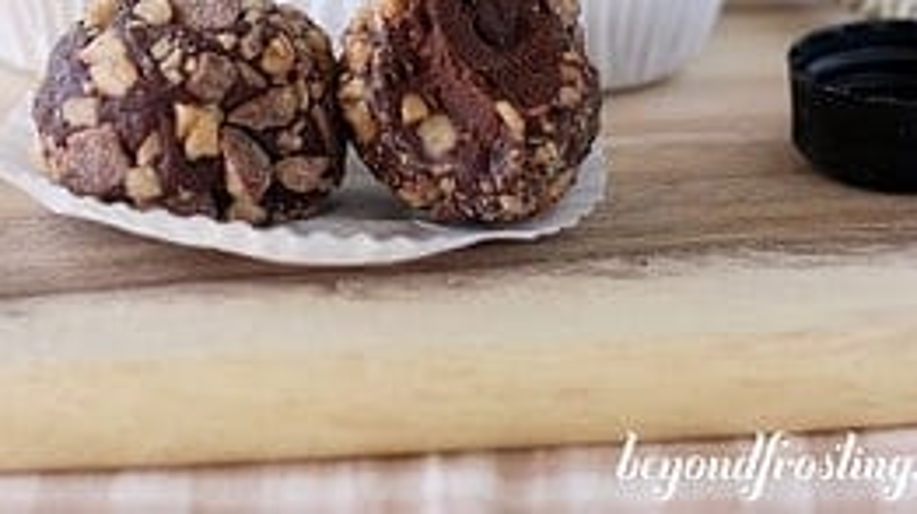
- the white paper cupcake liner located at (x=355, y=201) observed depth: 0.59 metres
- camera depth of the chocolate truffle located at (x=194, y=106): 0.57 metres
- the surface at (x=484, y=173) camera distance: 0.57 metres
